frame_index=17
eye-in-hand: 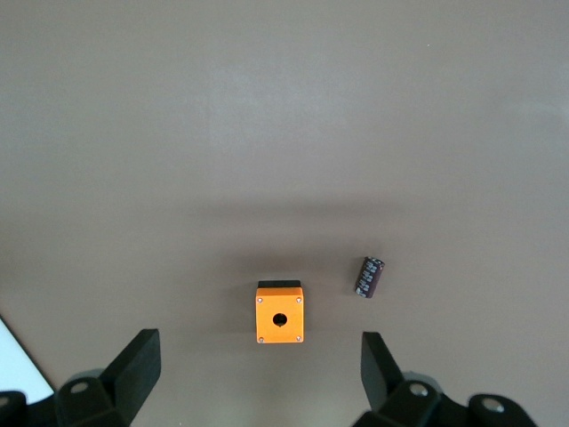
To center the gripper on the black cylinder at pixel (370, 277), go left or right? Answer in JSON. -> {"estimate": "right"}
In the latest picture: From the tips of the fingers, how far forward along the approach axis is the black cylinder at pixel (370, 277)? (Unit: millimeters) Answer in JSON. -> {"estimate_mm": 380}
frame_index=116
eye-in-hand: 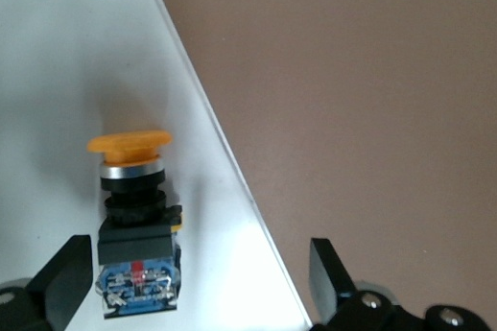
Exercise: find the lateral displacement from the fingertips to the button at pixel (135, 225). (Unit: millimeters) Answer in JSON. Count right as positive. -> {"right_mm": -32}
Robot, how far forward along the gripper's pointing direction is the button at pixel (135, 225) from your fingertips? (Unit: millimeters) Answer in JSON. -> {"estimate_mm": 7}
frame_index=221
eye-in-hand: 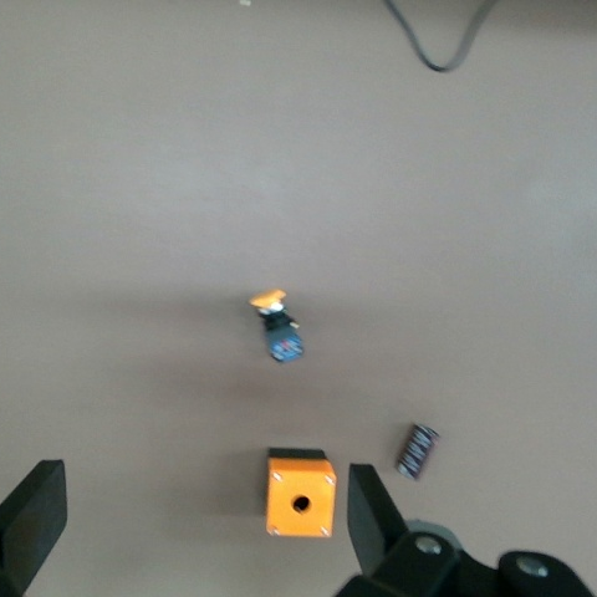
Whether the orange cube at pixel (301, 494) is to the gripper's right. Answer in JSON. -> {"estimate": true}
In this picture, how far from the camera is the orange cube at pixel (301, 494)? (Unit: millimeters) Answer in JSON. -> {"estimate_mm": 545}
